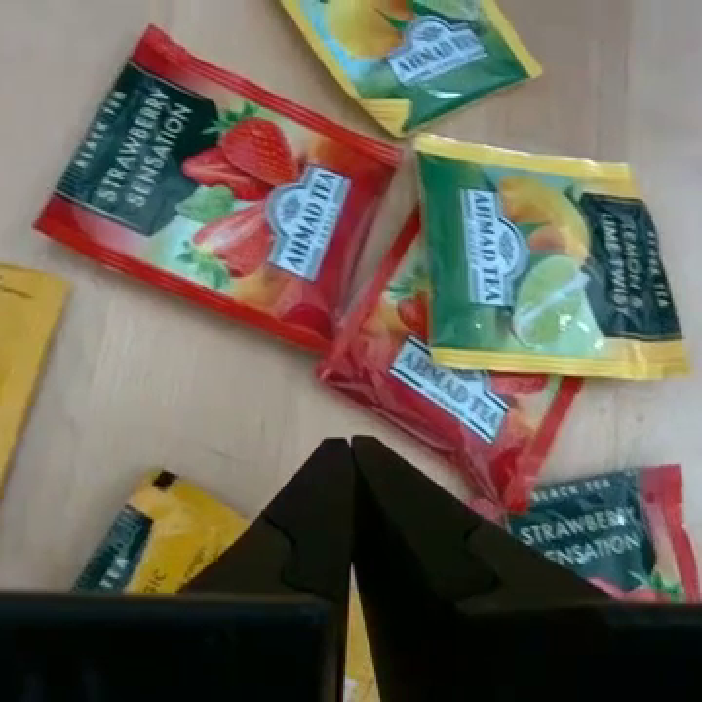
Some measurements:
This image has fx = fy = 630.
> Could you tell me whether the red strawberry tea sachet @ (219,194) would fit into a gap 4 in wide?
Yes.
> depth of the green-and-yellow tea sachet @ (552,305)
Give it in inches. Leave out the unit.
6.5
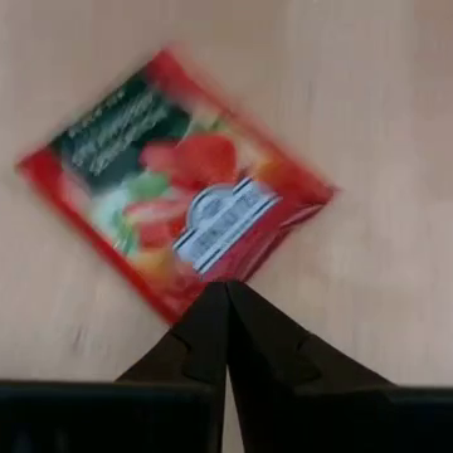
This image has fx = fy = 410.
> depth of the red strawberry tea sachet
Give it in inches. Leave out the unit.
5.0
